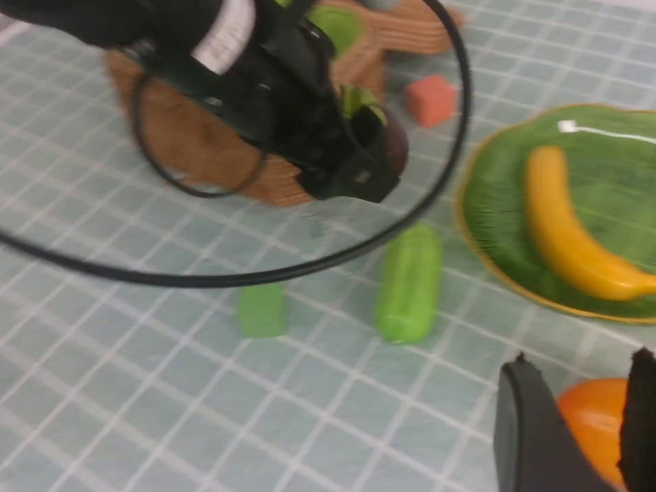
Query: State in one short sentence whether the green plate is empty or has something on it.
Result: The green plate has a yellow banana on it.
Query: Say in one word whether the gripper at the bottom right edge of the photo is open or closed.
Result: Open
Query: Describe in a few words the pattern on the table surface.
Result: Pale grid of white lines
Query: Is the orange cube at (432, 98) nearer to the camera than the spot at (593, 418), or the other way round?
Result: spot at (593, 418)
